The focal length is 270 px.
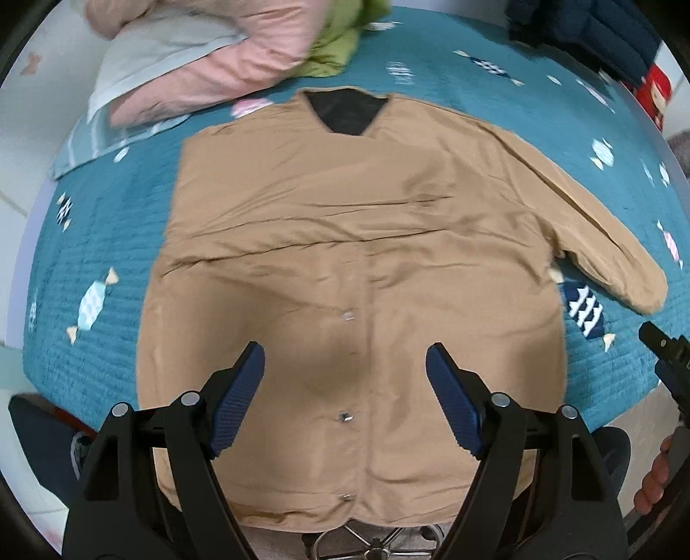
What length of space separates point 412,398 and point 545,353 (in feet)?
0.49

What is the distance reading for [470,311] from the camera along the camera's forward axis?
8.86 inches

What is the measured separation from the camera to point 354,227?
254mm

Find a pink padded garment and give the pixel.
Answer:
[215,56]

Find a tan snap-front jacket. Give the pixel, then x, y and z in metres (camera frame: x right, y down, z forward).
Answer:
(345, 241), at (-0.001, -0.035, 0.250)

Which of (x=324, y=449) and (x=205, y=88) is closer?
(x=324, y=449)

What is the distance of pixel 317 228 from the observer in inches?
10.12

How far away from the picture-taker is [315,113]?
0.31 m

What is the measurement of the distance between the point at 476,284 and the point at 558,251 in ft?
0.37

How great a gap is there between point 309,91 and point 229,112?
0.479 ft

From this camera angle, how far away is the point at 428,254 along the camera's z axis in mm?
241

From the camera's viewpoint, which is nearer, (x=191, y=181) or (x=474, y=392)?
(x=474, y=392)

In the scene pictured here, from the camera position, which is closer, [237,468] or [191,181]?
[237,468]

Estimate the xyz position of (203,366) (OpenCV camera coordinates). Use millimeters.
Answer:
(-136, 84, 220)

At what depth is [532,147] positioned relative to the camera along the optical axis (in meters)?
0.28

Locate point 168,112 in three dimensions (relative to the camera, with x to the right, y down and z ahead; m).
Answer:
(-0.323, -0.304, 0.335)

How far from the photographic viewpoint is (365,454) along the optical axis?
18.8 centimetres

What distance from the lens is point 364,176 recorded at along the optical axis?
0.914 feet

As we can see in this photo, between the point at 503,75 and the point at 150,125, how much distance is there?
2.472ft

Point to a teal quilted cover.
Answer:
(103, 215)
